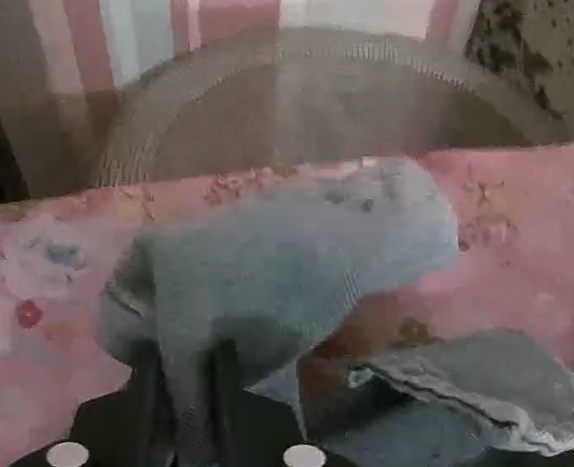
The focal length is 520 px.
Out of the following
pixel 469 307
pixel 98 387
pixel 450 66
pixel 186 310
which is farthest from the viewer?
pixel 450 66

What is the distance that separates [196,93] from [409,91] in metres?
0.277

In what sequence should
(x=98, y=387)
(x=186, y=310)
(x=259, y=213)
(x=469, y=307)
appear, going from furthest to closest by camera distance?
(x=469, y=307) → (x=98, y=387) → (x=259, y=213) → (x=186, y=310)

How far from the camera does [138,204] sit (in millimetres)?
217

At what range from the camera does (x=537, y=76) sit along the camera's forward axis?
666mm

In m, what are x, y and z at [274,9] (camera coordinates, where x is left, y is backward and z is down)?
(0.008, -0.669, -0.302)

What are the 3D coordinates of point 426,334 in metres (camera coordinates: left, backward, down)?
(-0.055, -0.195, 0.038)

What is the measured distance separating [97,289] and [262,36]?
580mm

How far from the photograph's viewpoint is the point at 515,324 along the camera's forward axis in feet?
0.658

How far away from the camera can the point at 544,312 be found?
0.206 metres

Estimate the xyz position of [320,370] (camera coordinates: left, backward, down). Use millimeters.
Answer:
(-13, -181, 48)

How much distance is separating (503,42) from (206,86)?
459 mm

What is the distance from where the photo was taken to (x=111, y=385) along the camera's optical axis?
0.170m

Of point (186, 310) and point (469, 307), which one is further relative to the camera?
point (469, 307)

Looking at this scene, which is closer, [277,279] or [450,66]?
[277,279]

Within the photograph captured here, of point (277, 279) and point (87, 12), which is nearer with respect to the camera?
point (277, 279)

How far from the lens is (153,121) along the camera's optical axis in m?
0.554

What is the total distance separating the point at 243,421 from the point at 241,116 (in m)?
0.551

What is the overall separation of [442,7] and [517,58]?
0.451ft

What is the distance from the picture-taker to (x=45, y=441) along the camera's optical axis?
154 millimetres

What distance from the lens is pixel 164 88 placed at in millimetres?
597

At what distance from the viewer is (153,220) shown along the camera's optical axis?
8.40 inches

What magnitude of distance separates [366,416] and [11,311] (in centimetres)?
13.7
